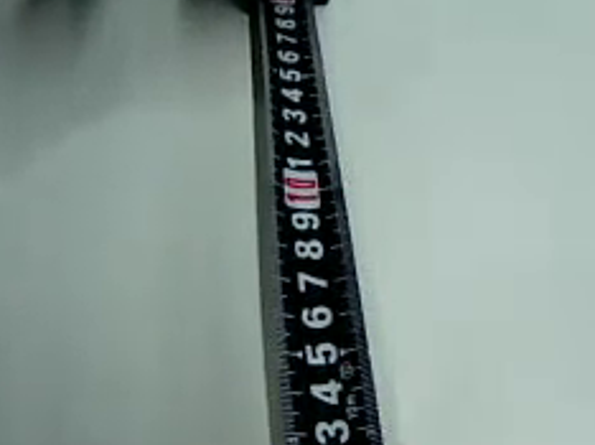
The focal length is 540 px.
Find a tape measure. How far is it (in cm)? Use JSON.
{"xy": [324, 415], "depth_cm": 12.2}
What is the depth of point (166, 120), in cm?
18.4
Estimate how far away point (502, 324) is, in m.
0.147
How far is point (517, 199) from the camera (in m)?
0.165
